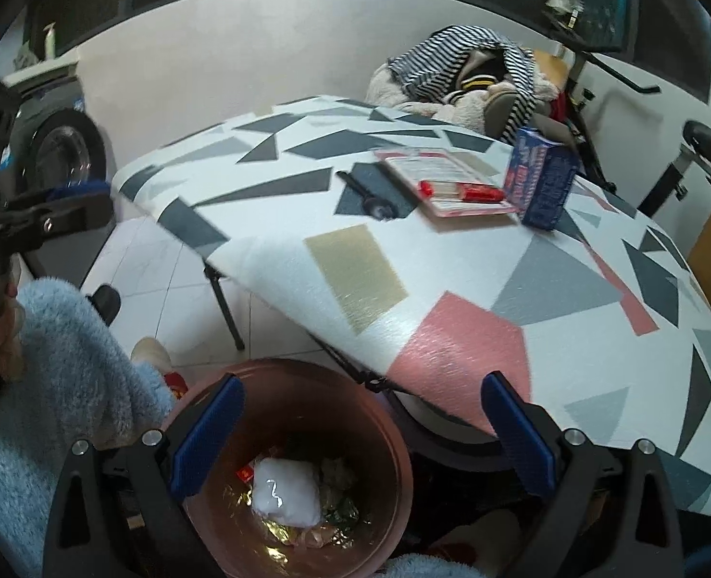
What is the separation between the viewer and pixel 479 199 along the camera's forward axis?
244mm

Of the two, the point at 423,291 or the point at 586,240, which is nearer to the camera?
the point at 423,291

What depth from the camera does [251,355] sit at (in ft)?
2.260

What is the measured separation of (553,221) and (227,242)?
29.7 cm

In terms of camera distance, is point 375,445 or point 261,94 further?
point 261,94

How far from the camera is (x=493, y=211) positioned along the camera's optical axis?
236 mm

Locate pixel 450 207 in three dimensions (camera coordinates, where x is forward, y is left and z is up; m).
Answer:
(0.230, -0.078, 0.067)

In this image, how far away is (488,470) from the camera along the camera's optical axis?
0.359 metres

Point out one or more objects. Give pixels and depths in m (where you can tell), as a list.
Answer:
- blue carton (542, 178): 0.216 m
- clear pink blister pack (421, 167)
- patterned table (580, 332): 0.157 m
- brown trash bin (392, 471): 0.245 m
- white bag (287, 491): 0.342 m
- black plastic spork (368, 197): 0.259 m

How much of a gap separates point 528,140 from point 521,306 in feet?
0.593

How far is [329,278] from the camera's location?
0.606ft

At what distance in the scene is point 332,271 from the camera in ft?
0.618

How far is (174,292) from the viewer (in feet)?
2.693

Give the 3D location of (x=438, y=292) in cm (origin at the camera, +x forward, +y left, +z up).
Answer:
(17.9, -5.2, -0.2)

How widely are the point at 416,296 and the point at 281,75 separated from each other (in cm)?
116.8

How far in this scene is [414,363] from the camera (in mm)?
149

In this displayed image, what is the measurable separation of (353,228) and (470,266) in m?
0.092

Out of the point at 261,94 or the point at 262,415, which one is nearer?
the point at 262,415
